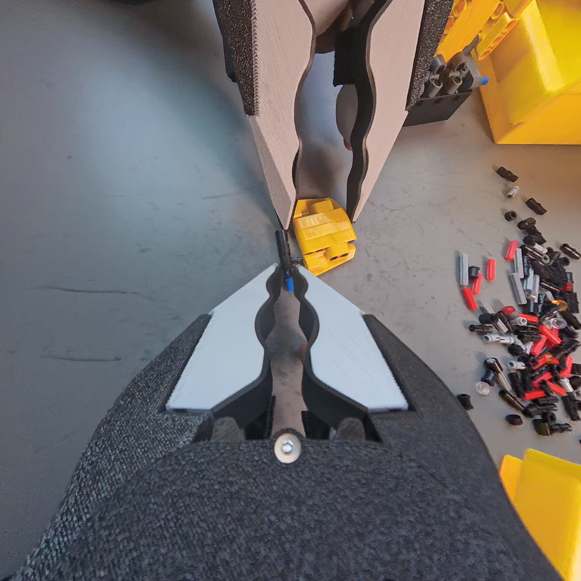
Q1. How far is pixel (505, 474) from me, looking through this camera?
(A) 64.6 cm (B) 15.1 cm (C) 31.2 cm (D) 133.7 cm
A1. B

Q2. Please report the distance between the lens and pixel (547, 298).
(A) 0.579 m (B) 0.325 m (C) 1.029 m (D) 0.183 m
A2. D

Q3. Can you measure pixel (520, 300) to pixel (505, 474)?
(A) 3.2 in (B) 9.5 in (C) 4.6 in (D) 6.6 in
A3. C

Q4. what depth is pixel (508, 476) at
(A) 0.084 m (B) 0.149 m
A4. B

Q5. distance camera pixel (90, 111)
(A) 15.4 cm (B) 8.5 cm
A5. A

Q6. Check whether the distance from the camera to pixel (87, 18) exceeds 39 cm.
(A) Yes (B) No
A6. B

